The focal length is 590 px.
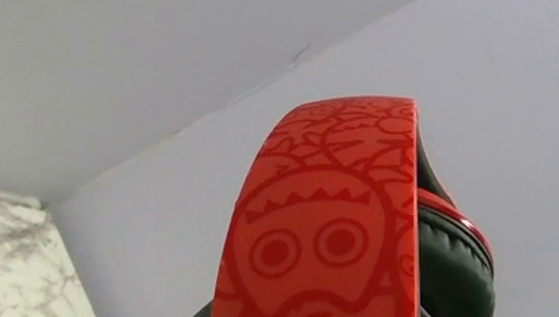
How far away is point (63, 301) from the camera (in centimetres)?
74.2

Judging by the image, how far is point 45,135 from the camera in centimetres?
71.8

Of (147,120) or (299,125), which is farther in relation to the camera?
(147,120)

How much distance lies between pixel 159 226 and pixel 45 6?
0.372m

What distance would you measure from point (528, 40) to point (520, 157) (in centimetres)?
15.6

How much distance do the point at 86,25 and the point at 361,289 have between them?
1.777ft

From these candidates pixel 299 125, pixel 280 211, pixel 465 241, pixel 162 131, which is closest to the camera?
pixel 280 211

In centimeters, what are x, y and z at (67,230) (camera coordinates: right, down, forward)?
(-29.2, 10.3, 84.8)

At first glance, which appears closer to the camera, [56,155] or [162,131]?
[56,155]

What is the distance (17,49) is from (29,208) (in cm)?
29.2

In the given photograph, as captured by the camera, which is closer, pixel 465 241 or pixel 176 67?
pixel 465 241

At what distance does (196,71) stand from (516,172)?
1.362ft

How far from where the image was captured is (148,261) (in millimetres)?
829

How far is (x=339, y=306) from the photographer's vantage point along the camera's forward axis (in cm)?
9.7

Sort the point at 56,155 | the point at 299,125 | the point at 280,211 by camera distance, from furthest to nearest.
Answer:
the point at 56,155 → the point at 299,125 → the point at 280,211

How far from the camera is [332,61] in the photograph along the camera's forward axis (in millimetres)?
823

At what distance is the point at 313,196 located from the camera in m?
0.111

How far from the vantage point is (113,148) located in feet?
2.706

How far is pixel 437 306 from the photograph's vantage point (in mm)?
167

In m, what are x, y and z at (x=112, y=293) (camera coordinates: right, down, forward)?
(-0.230, 0.188, 0.829)

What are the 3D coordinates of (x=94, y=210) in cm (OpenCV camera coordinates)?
(-26.0, 7.6, 86.7)

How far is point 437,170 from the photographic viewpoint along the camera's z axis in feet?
2.455
